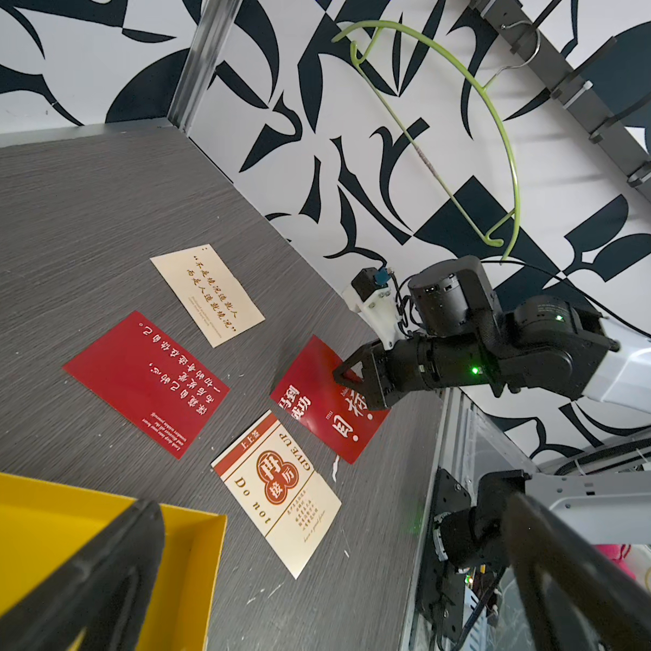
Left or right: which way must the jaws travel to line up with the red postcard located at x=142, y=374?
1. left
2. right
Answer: 1
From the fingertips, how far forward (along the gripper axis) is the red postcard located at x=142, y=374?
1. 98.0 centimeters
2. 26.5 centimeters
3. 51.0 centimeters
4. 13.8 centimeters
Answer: 2
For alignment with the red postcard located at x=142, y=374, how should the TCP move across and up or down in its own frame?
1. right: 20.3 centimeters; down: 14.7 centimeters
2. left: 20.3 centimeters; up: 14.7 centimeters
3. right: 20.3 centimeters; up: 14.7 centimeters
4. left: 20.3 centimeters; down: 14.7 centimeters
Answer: 4
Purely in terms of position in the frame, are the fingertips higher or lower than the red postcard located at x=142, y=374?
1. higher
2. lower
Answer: 2
